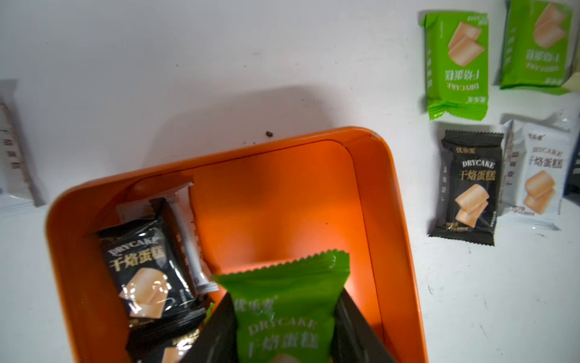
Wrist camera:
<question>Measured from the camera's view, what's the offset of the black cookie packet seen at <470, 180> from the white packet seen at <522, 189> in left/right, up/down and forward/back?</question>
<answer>4.8 centimeters left / 0.7 centimeters up / 0.5 centimeters back</answer>
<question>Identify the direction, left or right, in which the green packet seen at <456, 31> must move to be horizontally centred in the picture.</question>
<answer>Left</answer>
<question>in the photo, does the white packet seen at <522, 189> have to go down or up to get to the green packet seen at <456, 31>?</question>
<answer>Up</answer>
